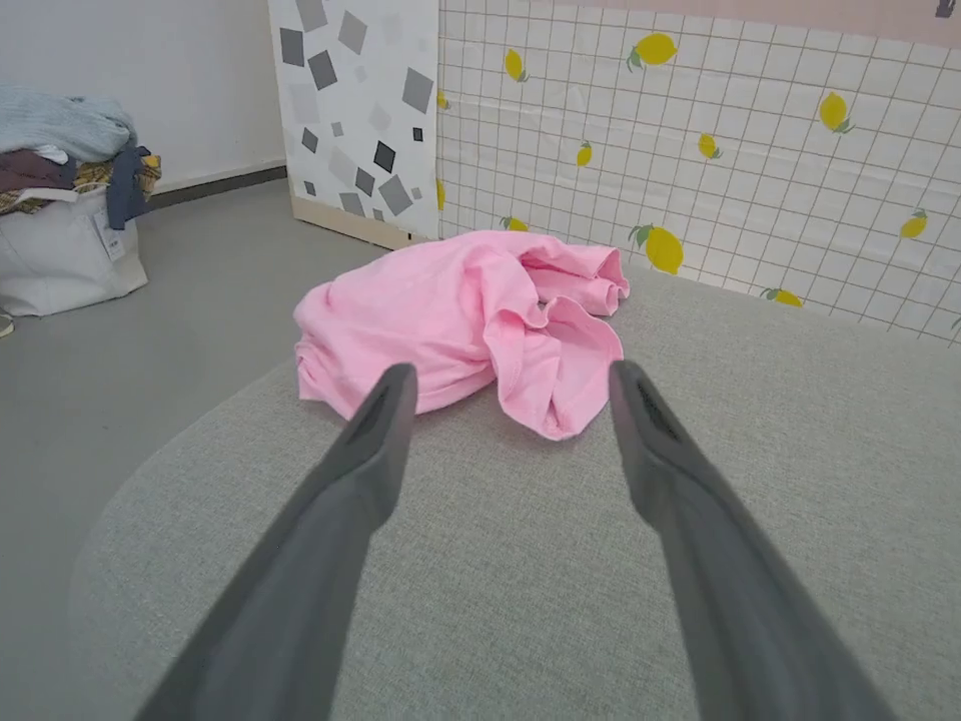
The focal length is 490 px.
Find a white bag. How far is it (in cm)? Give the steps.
Pixel: (46, 265)
Edges: (35, 213), (61, 311)
Span in pixels = √((61 − 35)² + (311 − 213)²) = 101 px
Physical span ≈ 21.2 cm
Depth = focal length × physical span ÷ span in pixels = 490 × 21.2 ÷ 101 = 102.9 cm
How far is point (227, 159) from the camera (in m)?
1.680
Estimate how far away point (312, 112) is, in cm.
128.1
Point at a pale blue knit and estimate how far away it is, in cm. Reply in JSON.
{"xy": [7, 121], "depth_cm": 86.4}
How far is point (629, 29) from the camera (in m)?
0.850
